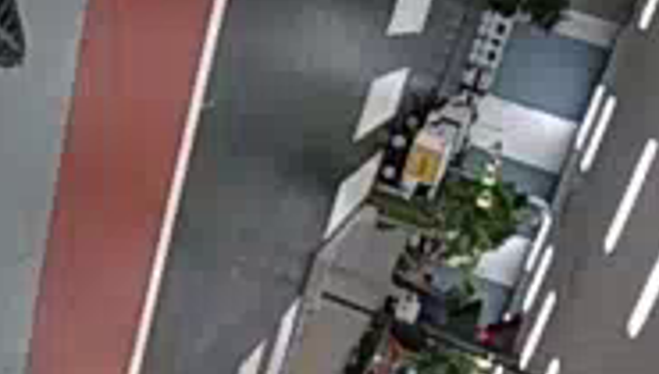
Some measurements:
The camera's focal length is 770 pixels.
What is the direct line distance between the surface at [268, 247] and the surface at [26, 219] in m?
Answer: 3.06 metres
From the camera, how far is the surface at [33, 229] in m?
Answer: 2.15 metres
Let me know the depth of the surface at [158, 83]. (Unit: m)
Answer: 2.63 metres
